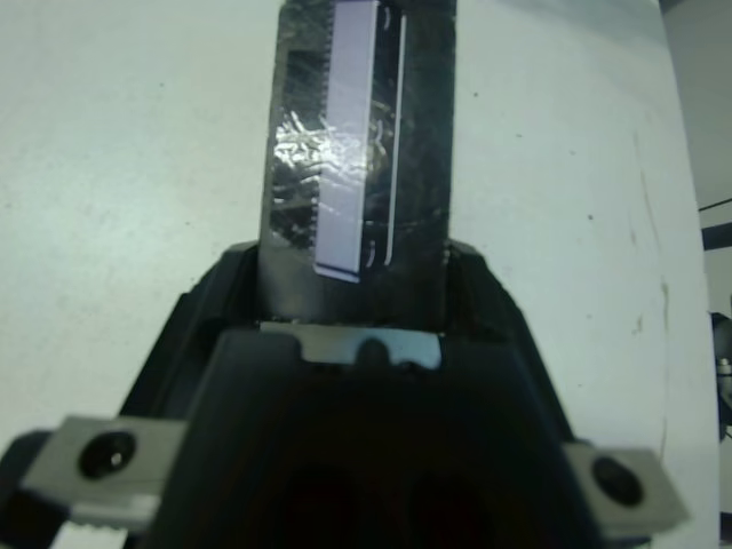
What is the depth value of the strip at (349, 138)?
10.0 cm
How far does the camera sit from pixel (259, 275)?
9.7 cm
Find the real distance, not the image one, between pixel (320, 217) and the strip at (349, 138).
2.6 cm
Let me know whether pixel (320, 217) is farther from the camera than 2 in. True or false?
true
